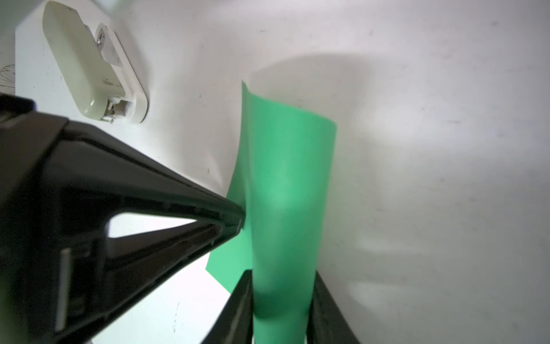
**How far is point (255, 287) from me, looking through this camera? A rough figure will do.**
3 inches.

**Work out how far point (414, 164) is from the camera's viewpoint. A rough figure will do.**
3 inches.

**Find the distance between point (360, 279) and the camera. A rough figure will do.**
3 inches.

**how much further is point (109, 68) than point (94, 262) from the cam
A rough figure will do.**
3 inches.

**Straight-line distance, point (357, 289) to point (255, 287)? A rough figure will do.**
2 inches.

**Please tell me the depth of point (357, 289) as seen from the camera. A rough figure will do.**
4 inches.

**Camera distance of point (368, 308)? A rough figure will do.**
3 inches.

